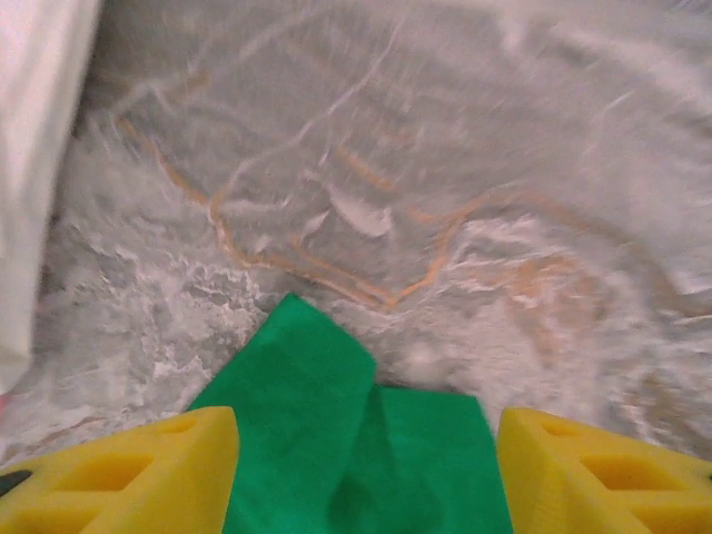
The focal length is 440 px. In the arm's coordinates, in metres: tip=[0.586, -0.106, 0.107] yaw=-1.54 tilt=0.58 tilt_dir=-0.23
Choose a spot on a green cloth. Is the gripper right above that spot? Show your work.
Green cloth: pixel (345, 453)
Going straight down, the gripper lands at: (336, 382)
Error right in the image ≈ 0.003 m
Error up in the image ≈ -0.026 m
Image right, in the arm's axes = (cos(yaw), sin(yaw)) = (cos(-1.54), sin(-1.54)) = (0.031, -1.000)
Image up, in the arm's axes = (-sin(yaw), cos(yaw)) = (1.000, 0.031)
Move = error right · image right + error up · image up = 0.003 · (0.031, -1.000) + (-0.026) · (1.000, 0.031) = (-0.026, -0.004) m
New position = tip + move = (0.586, -0.106) + (-0.026, -0.004) = (0.560, -0.110) m
Distance to move = √((-0.026)² + (-0.004)²) = 0.026 m
Lined up (within 0.02 m)? 0.026 ≥ 0.02, so no
